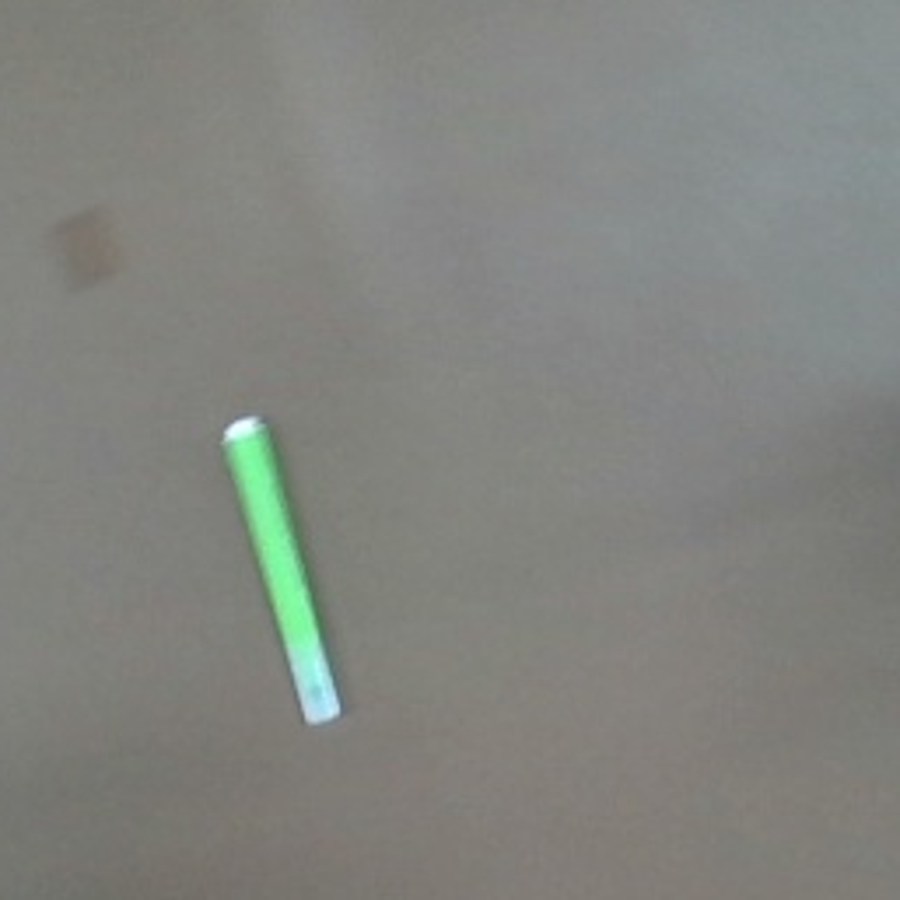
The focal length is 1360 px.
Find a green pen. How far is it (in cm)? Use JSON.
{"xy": [250, 450], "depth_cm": 57.5}
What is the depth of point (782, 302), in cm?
57.2
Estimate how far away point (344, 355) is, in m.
0.576
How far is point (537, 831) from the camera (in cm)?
59.6
